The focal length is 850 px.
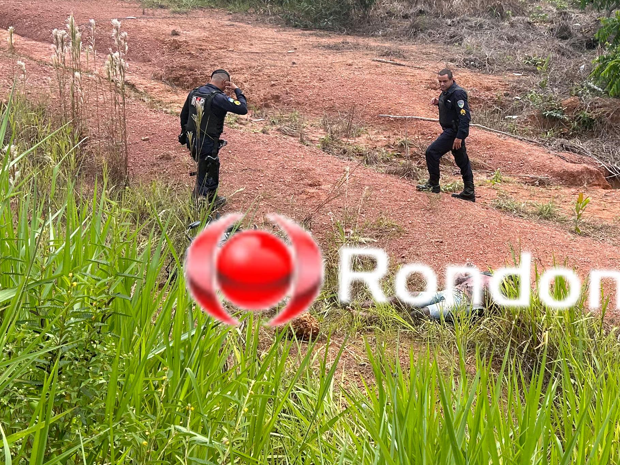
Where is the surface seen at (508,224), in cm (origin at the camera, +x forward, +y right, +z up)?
(651, 153, 6)

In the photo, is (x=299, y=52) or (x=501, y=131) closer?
(x=501, y=131)

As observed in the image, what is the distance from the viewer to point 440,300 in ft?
15.1

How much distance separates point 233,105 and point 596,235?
299cm

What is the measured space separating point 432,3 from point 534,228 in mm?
10187

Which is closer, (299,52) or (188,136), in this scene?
(188,136)

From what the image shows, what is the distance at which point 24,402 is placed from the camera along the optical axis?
202 centimetres

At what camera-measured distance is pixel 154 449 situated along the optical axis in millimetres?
2020

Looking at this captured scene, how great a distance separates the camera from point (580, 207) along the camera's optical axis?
6.89m

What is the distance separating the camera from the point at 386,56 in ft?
42.6

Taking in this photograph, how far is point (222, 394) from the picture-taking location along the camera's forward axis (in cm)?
225

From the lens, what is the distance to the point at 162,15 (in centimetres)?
1506

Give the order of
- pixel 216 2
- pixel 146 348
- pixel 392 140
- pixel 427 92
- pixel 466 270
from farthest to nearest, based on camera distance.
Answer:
pixel 216 2
pixel 427 92
pixel 392 140
pixel 466 270
pixel 146 348

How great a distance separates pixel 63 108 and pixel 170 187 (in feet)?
2.99

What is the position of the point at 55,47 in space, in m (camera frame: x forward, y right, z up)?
(5.18, -1.49, 1.10)

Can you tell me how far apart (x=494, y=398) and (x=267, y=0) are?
15.5 m

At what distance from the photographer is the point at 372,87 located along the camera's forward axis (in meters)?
10.8

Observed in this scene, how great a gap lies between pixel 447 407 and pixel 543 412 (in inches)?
11.8

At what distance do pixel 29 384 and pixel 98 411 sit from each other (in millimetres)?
181

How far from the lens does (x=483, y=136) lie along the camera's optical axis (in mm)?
9302

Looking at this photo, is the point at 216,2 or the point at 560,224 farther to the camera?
the point at 216,2

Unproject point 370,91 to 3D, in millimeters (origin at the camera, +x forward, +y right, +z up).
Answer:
(10599, 758, 1768)

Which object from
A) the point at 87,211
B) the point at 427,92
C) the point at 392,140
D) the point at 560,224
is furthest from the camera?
the point at 427,92
